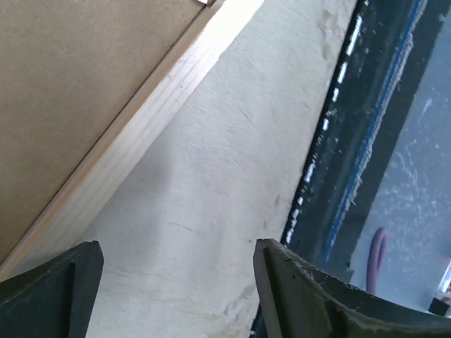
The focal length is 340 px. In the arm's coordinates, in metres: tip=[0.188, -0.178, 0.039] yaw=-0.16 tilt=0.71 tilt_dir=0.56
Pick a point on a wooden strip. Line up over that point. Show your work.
Wooden strip: pixel (109, 163)
Spot straight below the gripper: (147, 219)
Gap right in the image ≈ -0.020 m
Gap up in the image ≈ 0.035 m
Image right, in the arm's axes = (cos(yaw), sin(yaw)) = (cos(-0.16), sin(-0.16)) = (0.987, -0.159)
Image up, in the arm's axes = (-sin(yaw), cos(yaw)) = (0.159, 0.987)
Move = gap right * image right + gap up * image up = -0.020 * (0.987, -0.159) + 0.035 * (0.159, 0.987) = (-0.014, 0.038) m
New position = tip + move = (0.188, -0.178) + (-0.014, 0.038) = (0.174, -0.140) m
Distance to move = sqrt((-0.014)^2 + 0.038^2) = 0.040 m
Lined up to begin with (within 0.02 m)? 0.040 >= 0.02, so no
